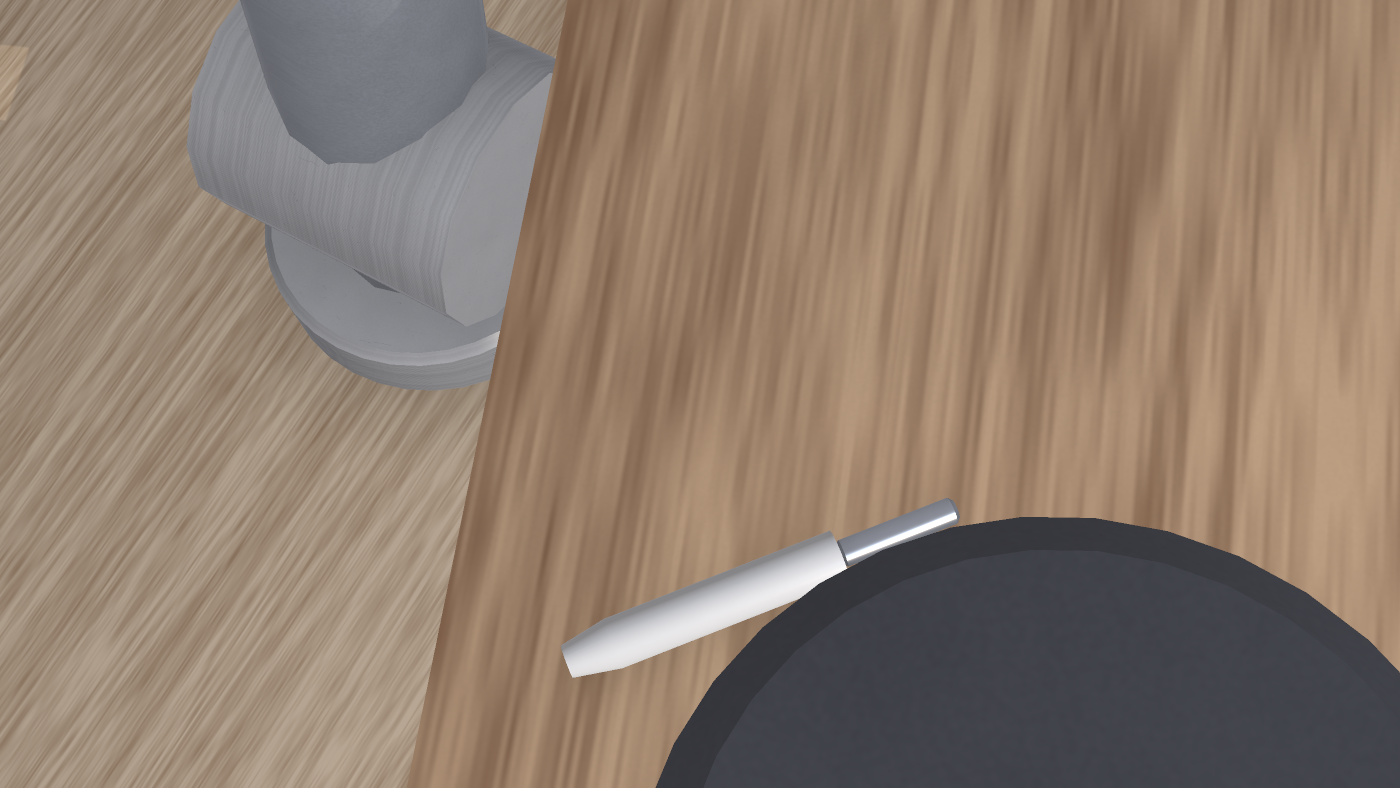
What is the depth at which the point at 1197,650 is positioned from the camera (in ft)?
0.470

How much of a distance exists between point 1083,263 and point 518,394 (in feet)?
0.289

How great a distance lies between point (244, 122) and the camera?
716 millimetres

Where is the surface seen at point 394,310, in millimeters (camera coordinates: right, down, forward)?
(-127, -35, 792)

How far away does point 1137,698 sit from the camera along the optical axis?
142 millimetres

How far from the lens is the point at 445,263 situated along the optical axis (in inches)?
27.70

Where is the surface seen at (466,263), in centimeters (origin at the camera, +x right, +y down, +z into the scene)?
(-8.8, -4.9, 72.1)

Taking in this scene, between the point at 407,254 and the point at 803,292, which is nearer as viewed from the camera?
the point at 803,292

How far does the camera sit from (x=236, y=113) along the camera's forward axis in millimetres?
716

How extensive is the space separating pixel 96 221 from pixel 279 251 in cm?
11.0

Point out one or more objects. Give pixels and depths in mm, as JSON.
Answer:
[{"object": "plug", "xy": [740, 593], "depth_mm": 267}]

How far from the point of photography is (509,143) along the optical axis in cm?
70.6

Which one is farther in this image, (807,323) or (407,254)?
(407,254)

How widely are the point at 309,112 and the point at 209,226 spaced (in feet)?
0.631

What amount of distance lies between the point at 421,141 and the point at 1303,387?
0.465m

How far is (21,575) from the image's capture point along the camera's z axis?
79.9cm

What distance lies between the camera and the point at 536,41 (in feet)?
2.878

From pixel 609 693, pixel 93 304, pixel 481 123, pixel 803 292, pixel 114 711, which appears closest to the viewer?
pixel 609 693
